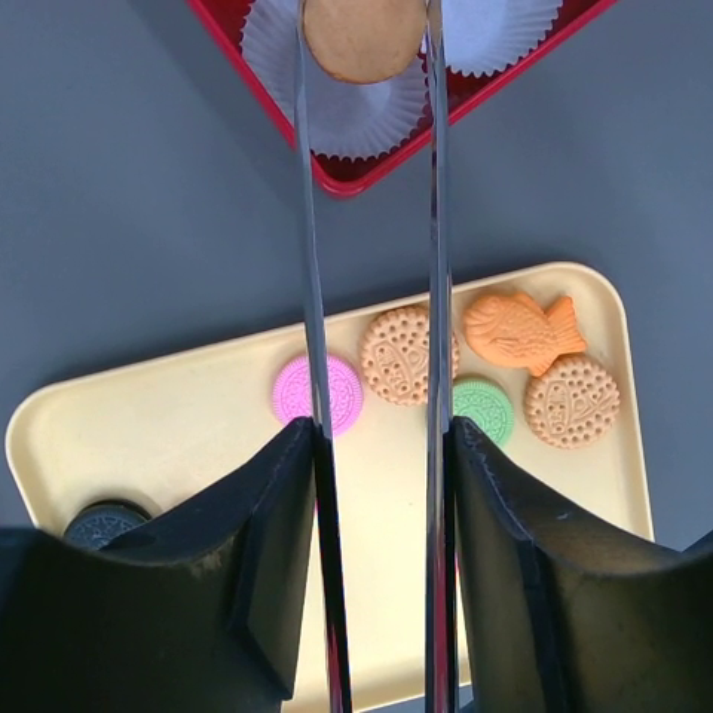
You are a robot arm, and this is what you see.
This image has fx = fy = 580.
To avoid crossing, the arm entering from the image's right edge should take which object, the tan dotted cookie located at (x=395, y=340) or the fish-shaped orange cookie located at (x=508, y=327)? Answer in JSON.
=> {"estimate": "the fish-shaped orange cookie"}
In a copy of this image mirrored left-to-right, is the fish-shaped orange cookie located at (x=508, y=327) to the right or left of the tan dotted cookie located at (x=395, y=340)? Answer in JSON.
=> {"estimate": "left"}
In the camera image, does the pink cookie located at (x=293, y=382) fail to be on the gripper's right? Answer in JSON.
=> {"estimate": "yes"}
